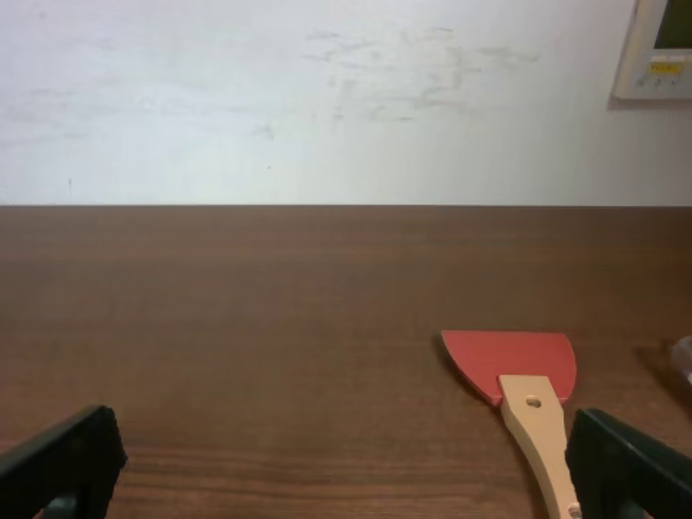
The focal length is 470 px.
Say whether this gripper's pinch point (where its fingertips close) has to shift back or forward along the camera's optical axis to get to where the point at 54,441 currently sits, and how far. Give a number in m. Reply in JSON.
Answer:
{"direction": "back", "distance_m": 0.020}

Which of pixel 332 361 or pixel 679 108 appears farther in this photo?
pixel 679 108

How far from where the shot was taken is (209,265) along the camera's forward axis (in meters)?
0.485

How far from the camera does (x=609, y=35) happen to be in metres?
0.531

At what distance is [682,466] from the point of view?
6.8 centimetres

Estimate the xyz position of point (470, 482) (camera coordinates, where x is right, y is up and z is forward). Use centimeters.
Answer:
(7.3, -13.0, 27.2)

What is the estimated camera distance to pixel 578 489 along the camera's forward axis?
0.091 m

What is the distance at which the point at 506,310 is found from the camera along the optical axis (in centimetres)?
42.0

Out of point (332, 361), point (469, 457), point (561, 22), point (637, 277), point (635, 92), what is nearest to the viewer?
point (469, 457)

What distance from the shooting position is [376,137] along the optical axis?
58.4 centimetres

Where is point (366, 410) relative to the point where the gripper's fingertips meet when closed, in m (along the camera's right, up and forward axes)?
(0.016, -0.068, 0.224)

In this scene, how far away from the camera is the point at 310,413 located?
316 mm

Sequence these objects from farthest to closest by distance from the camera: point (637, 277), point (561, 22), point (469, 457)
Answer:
point (561, 22) → point (637, 277) → point (469, 457)

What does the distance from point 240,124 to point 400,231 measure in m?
0.236

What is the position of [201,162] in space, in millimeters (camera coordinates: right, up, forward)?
(-185, 125, 595)

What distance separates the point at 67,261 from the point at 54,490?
48.5 cm

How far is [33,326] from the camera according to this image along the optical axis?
39.3 centimetres

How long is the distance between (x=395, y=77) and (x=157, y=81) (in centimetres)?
28.1

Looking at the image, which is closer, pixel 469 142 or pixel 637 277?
pixel 637 277

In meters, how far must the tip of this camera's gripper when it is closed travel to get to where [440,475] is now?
0.211

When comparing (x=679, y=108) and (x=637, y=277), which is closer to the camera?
(x=637, y=277)

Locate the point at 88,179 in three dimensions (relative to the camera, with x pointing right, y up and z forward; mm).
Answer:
(-336, 105, 603)

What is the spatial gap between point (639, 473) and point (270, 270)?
423 millimetres

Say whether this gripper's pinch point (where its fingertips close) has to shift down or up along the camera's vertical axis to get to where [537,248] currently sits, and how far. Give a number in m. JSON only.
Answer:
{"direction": "up", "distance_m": 0.047}

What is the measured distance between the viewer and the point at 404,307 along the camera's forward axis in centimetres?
42.3

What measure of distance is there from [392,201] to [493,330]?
0.903ft

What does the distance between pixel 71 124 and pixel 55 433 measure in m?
0.604
